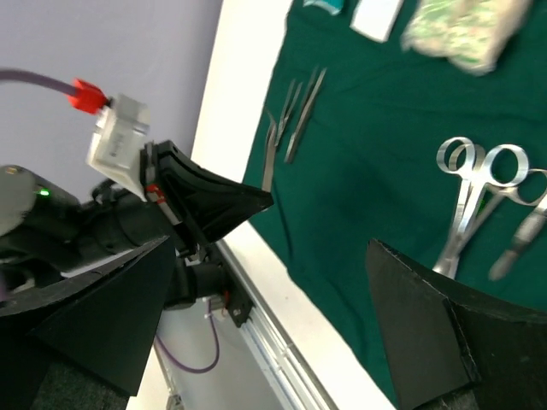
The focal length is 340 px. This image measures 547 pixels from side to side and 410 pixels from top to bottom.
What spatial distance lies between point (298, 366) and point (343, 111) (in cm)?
35.3

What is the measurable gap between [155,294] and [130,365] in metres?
0.027

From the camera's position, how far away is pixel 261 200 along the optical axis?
1.124 ft

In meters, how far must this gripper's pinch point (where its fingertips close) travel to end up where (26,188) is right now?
0.196

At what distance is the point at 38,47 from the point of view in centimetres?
54.0

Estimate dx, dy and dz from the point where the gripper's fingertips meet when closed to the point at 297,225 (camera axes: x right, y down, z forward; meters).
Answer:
(0.029, 0.012, 0.314)

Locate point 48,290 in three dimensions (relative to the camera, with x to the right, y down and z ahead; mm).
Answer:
(-62, 23, 89)

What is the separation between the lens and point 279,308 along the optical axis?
1.671ft

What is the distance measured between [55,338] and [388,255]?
100 millimetres

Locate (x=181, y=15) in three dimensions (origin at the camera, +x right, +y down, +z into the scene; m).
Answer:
(-0.183, -0.350, 0.622)

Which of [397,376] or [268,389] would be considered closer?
[397,376]

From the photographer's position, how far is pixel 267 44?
1.626ft

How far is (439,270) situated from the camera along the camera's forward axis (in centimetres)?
29.9

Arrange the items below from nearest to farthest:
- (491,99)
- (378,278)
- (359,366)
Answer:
(378,278)
(491,99)
(359,366)

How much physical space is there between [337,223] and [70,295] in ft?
1.124

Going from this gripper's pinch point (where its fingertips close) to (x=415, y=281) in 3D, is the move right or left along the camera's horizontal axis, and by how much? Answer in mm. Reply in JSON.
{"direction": "right", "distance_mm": 44}

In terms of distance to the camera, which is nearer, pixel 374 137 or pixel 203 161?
pixel 374 137

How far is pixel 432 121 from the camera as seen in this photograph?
0.301m

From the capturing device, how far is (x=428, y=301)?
8.6 centimetres

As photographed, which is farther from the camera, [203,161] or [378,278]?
[203,161]

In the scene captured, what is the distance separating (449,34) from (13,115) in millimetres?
671

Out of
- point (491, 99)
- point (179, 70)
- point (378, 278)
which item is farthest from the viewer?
point (179, 70)

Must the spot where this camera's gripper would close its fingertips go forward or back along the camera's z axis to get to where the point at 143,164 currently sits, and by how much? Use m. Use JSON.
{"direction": "forward", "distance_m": 0.128}

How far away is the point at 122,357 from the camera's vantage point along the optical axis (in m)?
0.103

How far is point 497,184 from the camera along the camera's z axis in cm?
25.9

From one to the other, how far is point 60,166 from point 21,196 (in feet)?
1.649

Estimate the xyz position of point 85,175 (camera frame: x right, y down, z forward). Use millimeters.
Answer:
(-406, -58, 697)
